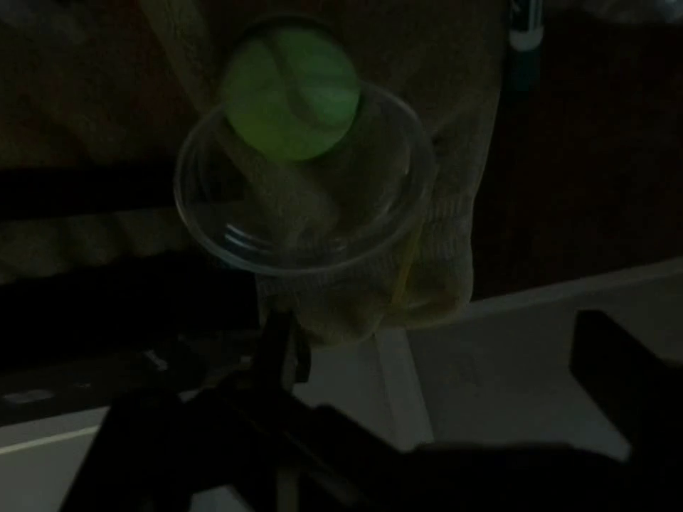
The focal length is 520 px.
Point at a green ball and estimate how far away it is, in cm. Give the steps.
Location: (289, 82)
Opposite edges: (226, 109), (357, 77)
Apparent span = √((357 − 226)² + (109 − 77)²) = 135 px
Real span ≈ 5.7 cm
Distance = focal length × real span ÷ apparent span = 520 × 5.7 ÷ 135 = 22.0 cm
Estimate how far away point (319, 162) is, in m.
0.316
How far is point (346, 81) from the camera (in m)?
0.219
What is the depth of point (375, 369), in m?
1.899
